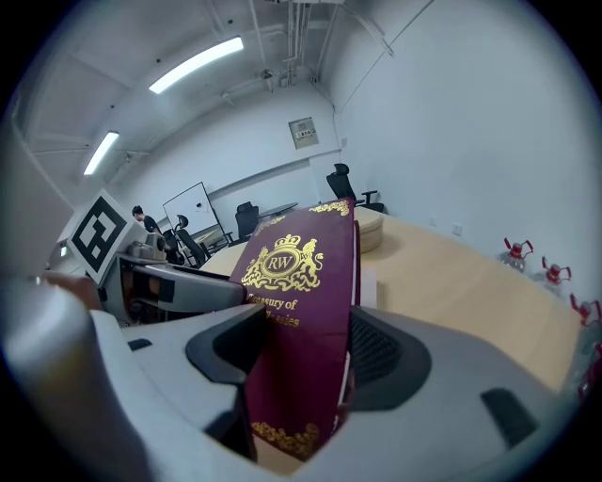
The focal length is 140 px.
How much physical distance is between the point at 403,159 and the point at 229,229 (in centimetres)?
323.6

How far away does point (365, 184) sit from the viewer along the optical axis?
2.202 meters

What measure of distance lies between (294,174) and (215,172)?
159.2cm

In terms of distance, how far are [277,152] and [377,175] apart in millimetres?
1805

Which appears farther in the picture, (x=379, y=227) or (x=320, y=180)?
(x=320, y=180)

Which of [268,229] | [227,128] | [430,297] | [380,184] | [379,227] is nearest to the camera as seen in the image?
[268,229]

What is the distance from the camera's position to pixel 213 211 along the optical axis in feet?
8.149

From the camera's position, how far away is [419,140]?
35.66 inches

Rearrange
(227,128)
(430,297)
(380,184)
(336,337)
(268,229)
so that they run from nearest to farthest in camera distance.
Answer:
(336,337) → (268,229) → (430,297) → (380,184) → (227,128)

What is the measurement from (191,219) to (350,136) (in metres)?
3.443

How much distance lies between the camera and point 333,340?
7.1 centimetres

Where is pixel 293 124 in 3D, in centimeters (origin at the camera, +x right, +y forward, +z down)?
(-22.3, 223.1, -211.7)

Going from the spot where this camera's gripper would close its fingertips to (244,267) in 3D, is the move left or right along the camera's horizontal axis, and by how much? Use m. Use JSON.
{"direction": "left", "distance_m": 0.053}

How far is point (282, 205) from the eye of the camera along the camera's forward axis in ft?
8.992

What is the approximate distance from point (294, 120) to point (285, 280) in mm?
3067

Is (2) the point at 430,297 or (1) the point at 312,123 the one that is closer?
(2) the point at 430,297

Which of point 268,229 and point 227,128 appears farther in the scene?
point 227,128

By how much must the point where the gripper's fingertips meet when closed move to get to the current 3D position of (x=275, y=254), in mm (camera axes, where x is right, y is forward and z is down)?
(-20, 15, -38)

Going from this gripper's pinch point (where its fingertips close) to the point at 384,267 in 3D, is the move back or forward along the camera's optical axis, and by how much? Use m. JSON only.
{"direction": "forward", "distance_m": 0.192}

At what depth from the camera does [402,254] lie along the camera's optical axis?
0.316 m

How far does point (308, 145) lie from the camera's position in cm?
239.1

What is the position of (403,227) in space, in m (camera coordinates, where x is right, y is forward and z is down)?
(0.342, 0.442, -0.037)

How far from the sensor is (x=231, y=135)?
2.176 meters

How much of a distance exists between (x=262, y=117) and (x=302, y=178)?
1.425 m

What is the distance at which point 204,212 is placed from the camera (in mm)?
2463

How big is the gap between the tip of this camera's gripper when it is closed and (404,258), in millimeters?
314

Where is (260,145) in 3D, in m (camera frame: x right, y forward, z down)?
(-0.858, 2.313, -1.735)
